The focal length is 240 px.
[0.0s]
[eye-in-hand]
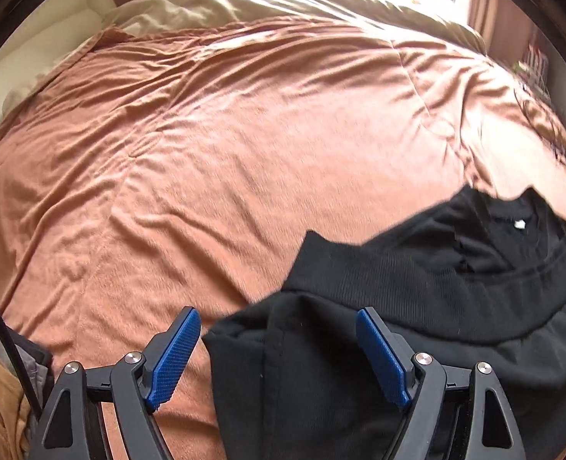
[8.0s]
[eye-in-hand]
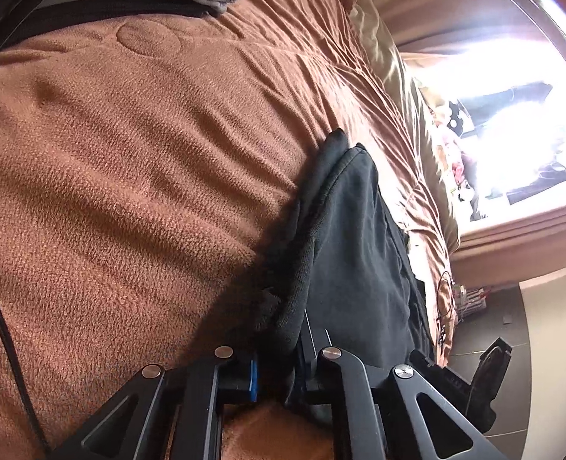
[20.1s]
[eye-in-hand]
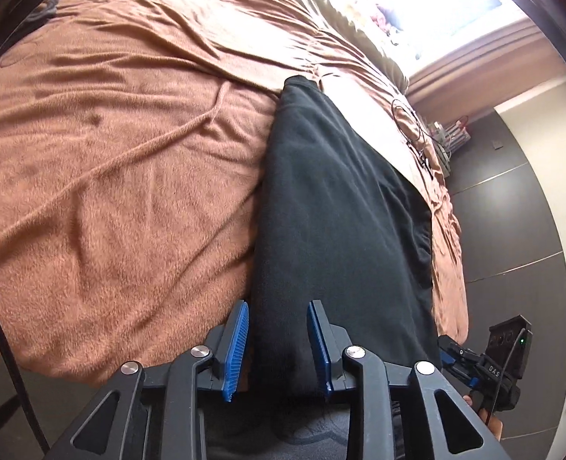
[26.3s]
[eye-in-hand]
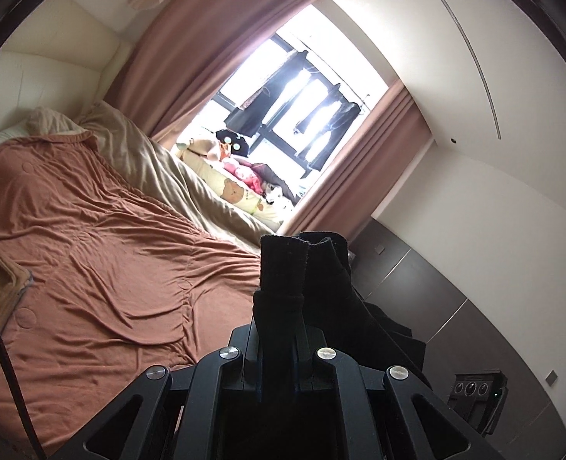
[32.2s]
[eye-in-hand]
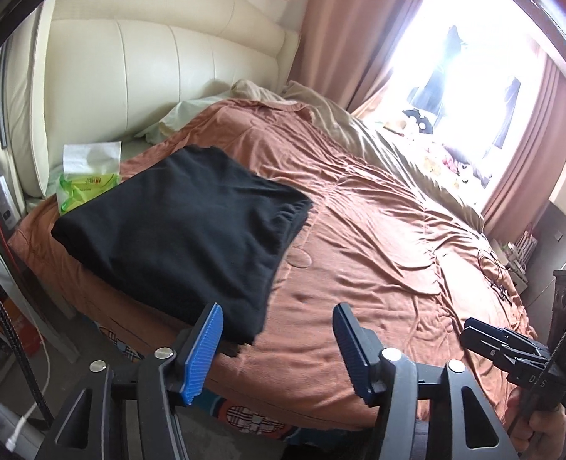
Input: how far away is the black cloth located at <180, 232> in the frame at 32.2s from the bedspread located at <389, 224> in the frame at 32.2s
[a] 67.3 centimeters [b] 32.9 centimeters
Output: a
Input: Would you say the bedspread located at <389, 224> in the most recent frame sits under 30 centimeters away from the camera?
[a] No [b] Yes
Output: a
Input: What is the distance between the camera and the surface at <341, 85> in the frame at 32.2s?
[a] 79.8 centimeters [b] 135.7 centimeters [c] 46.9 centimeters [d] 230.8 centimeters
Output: b
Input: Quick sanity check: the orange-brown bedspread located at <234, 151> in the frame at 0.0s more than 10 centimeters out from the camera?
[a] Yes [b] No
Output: a
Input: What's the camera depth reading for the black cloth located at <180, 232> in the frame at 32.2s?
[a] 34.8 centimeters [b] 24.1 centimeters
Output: b
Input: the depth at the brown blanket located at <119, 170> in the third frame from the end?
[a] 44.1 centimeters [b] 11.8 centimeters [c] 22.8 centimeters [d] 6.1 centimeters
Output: b
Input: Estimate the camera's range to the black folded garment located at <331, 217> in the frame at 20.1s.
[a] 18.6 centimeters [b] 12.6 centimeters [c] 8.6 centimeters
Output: a
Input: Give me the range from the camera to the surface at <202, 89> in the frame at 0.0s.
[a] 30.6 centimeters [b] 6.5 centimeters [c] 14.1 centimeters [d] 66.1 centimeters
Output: a
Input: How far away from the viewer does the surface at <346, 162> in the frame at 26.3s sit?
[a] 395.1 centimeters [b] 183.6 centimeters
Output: b
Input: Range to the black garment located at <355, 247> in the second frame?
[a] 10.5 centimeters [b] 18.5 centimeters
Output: b
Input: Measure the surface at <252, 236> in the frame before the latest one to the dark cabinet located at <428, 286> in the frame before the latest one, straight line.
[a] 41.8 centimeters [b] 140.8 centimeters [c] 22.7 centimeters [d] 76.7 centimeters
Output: b
